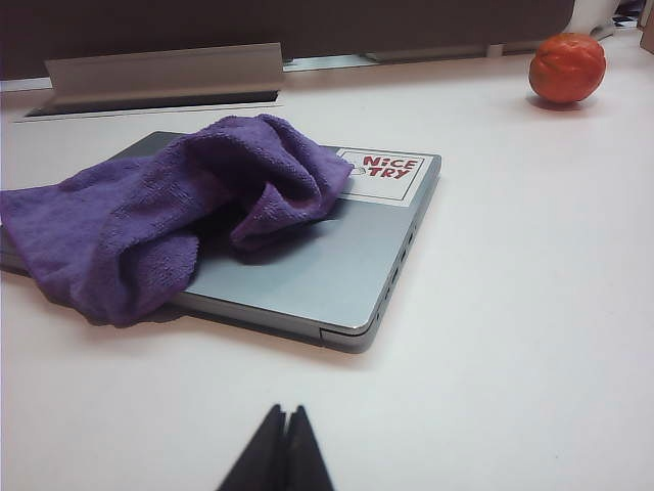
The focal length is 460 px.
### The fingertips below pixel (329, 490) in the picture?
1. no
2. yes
1

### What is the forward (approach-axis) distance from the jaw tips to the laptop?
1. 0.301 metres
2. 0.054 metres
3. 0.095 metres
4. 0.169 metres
4

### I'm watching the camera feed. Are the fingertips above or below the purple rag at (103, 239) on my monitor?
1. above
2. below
2

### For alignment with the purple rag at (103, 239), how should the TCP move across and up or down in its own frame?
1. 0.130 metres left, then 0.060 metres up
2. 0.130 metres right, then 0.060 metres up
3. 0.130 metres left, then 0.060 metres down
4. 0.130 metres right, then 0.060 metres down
3

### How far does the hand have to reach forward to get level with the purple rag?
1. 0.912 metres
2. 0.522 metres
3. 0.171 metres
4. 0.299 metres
3

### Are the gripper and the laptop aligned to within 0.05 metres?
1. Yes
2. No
2

